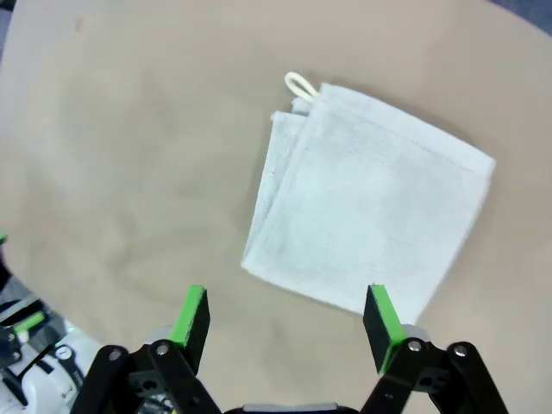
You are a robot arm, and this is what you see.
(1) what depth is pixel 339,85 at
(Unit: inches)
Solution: Roughly 9.9 inches.
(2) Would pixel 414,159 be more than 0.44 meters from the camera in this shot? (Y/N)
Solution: N
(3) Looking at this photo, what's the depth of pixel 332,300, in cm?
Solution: I'd say 30.3 centimeters.
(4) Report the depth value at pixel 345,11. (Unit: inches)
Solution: Roughly 9.0 inches.
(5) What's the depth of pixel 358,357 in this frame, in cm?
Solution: Looks like 31.7 centimeters.
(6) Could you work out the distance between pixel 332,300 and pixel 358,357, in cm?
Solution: Looks like 8.3 centimeters.
